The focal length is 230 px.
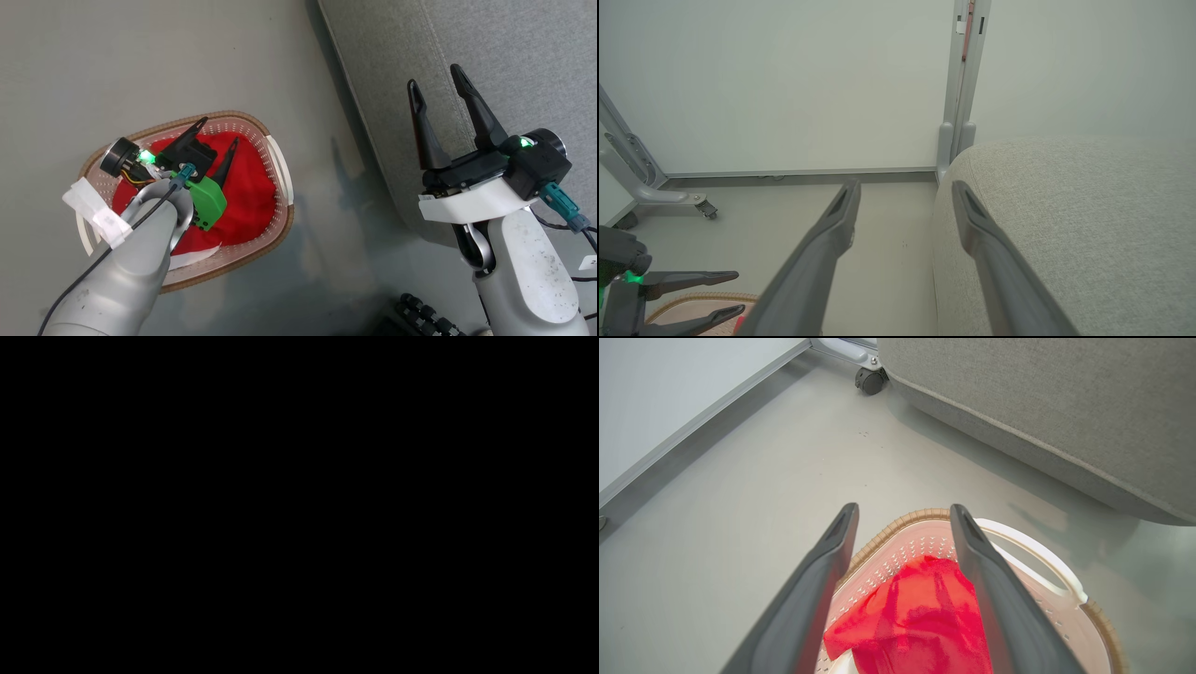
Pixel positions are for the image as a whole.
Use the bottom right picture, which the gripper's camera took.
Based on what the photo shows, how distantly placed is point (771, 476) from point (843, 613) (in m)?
0.319

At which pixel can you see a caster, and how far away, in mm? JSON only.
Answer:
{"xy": [869, 380], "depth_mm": 508}

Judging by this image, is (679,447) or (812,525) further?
(679,447)

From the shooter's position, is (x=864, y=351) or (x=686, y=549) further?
(x=864, y=351)

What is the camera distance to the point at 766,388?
558mm

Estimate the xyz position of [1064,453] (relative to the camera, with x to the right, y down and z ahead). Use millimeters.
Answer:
(214, -59, 288)

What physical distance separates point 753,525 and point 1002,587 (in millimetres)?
435

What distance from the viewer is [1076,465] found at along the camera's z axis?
0.955ft

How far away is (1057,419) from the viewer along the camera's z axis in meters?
0.264

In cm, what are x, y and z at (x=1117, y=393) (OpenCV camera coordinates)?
(21.2, -10.3, 20.9)

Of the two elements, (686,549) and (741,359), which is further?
(741,359)

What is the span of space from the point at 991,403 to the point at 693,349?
1.607ft

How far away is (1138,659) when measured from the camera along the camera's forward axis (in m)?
0.284

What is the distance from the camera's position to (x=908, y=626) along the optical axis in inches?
9.00

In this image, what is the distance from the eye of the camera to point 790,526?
0.393 metres

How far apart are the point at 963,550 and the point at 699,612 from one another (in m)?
0.439

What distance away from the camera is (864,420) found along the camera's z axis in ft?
1.632

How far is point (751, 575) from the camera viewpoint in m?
0.359
